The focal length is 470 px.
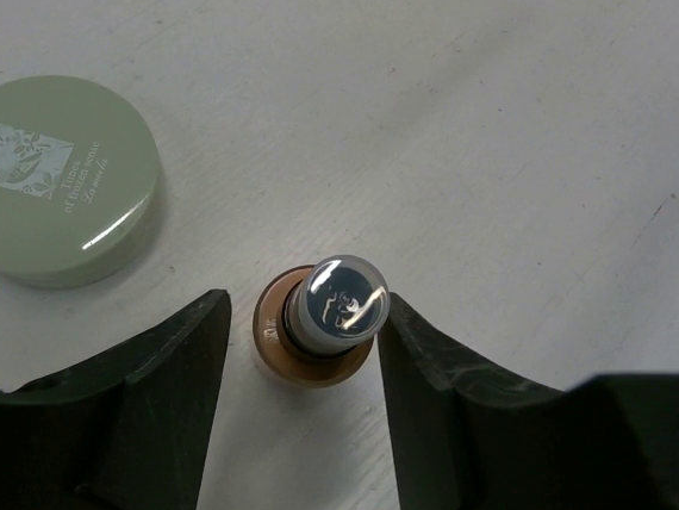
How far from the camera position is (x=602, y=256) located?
0.22m

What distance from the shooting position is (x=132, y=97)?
201mm

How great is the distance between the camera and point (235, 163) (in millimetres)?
202

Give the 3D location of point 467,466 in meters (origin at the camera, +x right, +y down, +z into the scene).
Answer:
(0.017, 0.027, 0.061)

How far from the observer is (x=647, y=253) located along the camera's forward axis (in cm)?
23.0

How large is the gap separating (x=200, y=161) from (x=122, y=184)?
0.04m

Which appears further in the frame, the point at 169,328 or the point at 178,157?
the point at 178,157

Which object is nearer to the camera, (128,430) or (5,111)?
(128,430)

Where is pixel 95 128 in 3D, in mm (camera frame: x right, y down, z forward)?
(-89, -46, 165)

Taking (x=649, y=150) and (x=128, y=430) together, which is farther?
(x=649, y=150)

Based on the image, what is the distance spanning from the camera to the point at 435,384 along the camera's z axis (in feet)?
0.26

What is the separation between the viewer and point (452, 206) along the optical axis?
0.22 metres

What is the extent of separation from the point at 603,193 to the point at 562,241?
0.04 metres

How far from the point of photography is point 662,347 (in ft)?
0.71

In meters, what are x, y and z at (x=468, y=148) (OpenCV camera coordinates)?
(0.062, -0.051, 0.227)

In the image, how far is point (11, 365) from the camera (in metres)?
0.16

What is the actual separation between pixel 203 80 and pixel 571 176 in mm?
183

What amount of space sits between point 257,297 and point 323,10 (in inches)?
5.92

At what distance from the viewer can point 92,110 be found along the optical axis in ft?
0.55

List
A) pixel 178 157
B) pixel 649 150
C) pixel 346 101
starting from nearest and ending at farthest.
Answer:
pixel 178 157, pixel 346 101, pixel 649 150

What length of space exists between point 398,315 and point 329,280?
0.02 m

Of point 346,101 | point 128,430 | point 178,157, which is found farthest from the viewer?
point 346,101

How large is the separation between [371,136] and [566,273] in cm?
11.0
